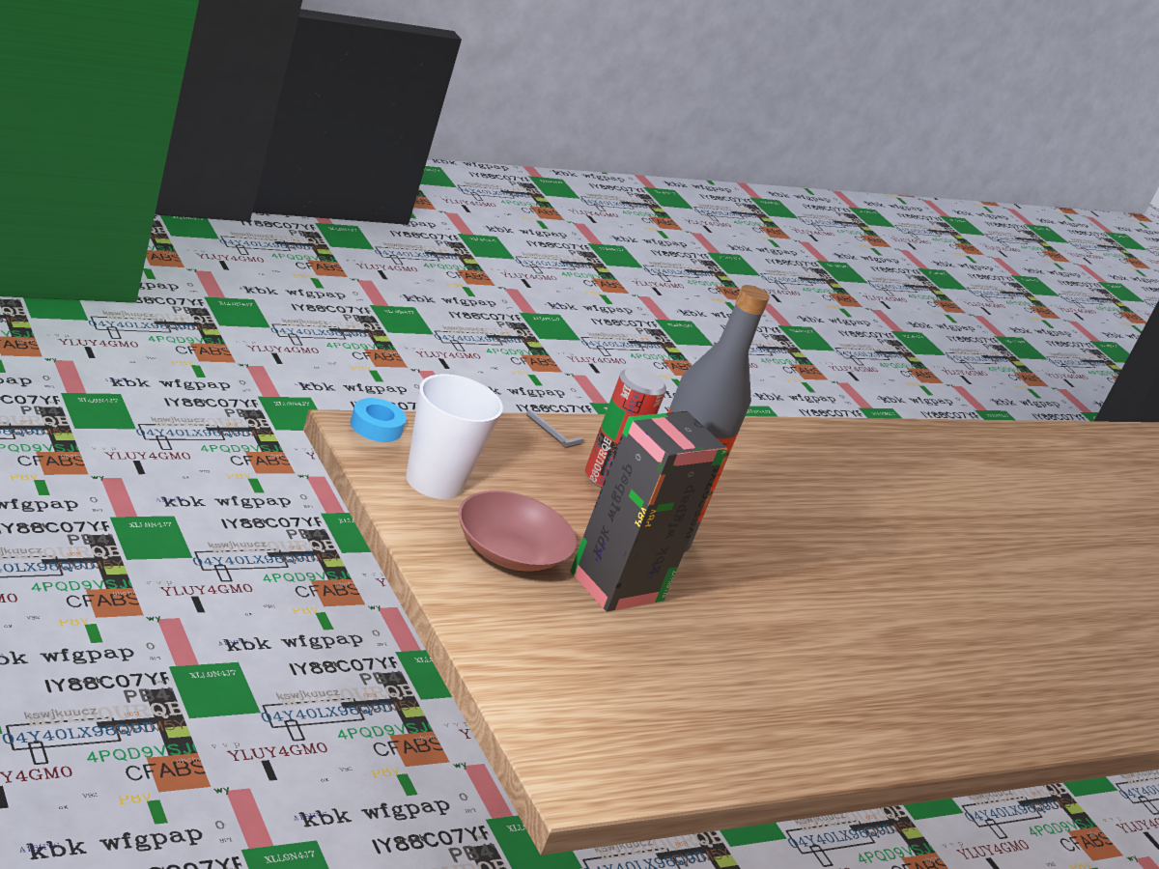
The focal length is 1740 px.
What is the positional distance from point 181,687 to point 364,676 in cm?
31.3

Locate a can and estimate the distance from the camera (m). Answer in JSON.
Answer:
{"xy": [624, 403], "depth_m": 1.865}

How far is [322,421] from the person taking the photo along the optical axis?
6.095 feet

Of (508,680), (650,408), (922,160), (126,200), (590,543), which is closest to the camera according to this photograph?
(508,680)

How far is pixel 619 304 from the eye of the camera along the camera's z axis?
4.445 metres

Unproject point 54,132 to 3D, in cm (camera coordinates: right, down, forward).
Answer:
(-102.6, -59.0, 339.6)

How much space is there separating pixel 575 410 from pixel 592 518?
2.175 meters

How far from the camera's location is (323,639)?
294.2 centimetres

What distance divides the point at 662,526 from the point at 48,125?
2.141 m

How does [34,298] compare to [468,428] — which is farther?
[34,298]

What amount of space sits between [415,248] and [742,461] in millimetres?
2411

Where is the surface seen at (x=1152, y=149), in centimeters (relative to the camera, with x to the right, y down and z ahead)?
(210.8, -105.0, 638.8)

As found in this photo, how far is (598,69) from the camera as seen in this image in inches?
195.82

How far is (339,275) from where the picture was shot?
13.450 feet

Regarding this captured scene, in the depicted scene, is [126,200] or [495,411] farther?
[126,200]

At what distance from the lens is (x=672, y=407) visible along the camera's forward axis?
5.874 feet

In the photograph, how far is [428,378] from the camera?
178.5cm

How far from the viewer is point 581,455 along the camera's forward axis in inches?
77.46

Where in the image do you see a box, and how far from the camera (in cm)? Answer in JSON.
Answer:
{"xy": [647, 509], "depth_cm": 165.9}
